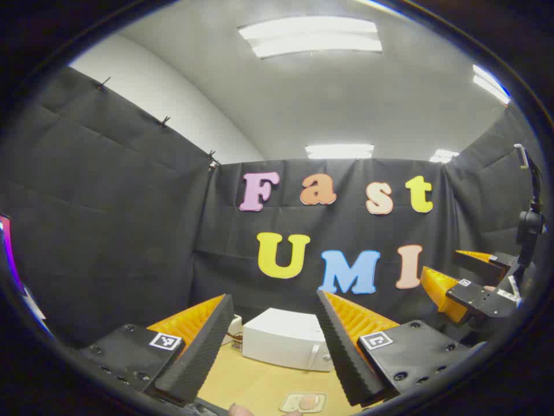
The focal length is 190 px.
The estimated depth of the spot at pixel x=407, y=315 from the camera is 0.77 m.
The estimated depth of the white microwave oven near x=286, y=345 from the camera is 0.56 m.
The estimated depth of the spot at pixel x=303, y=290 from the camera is 1.10 m.
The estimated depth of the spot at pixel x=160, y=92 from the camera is 1.55 m.
